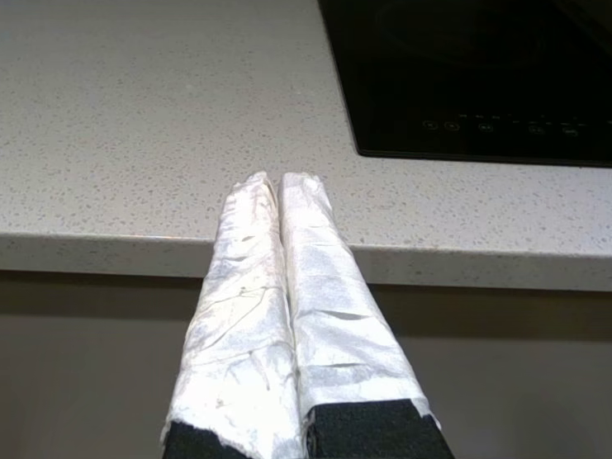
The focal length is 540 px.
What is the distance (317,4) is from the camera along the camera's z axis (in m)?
0.703

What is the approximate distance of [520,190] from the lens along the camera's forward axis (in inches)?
18.20

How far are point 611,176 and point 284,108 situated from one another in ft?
0.929

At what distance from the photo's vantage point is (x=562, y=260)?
0.419m

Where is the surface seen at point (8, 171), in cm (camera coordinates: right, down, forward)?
(-23.8, -4.7, 39.8)

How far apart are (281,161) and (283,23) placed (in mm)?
279

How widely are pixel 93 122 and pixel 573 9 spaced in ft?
2.050

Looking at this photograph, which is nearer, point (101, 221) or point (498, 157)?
point (101, 221)

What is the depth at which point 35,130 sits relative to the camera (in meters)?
0.439

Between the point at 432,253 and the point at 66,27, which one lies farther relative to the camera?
the point at 66,27

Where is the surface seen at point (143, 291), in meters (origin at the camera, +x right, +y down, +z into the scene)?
(-0.137, 0.052, 0.436)

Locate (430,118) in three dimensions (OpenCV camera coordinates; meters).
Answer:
(0.113, -0.103, 0.519)

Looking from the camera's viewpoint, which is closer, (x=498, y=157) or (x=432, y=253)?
(x=432, y=253)

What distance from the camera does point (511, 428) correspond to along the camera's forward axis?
2.163 feet

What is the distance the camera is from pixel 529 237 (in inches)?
16.61

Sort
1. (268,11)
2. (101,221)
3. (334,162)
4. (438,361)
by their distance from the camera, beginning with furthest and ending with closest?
(268,11), (438,361), (334,162), (101,221)

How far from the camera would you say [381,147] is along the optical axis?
18.66 inches

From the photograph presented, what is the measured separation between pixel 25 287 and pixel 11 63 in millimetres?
247

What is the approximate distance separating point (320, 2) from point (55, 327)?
51.3cm

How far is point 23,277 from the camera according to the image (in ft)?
1.366

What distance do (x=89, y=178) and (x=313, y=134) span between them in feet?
0.651

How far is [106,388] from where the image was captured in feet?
1.776

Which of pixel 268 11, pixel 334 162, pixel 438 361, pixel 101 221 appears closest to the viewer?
pixel 101 221
